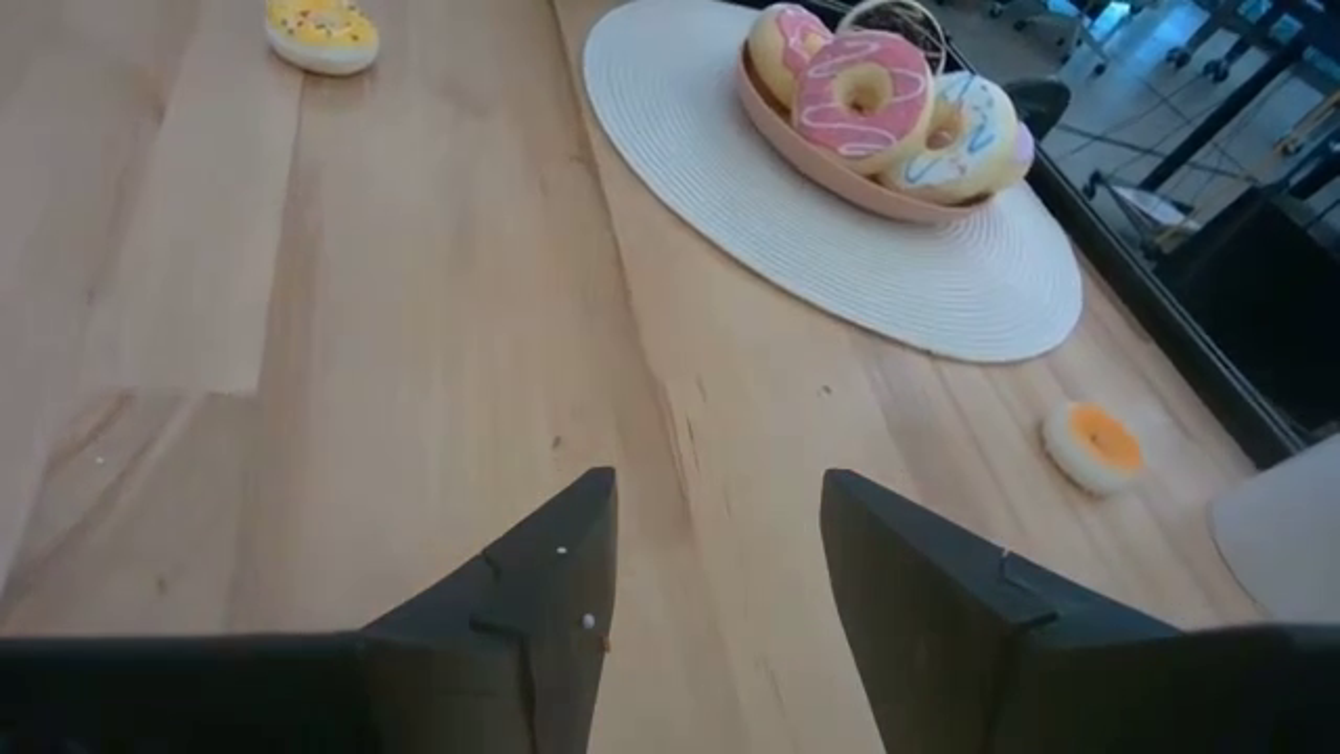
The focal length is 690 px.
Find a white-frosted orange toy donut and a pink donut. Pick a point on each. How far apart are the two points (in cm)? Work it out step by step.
White-frosted orange toy donut: at (955, 170), depth ~ 39.7 cm
Pink donut: at (863, 86), depth ~ 39.7 cm
Gap in the image plane ~ 7.3 cm
Depth gap = 39.7 - 39.7 = 0.0 cm
Total distance = sqrt(gap in the image plane**2 + depth gap**2) = sqrt(7.3**2 + 0.0**2) = 7.3 cm
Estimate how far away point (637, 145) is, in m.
0.37
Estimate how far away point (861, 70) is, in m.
0.39
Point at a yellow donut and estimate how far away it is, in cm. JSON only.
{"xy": [323, 38], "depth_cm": 31.1}
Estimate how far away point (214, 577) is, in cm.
17.8
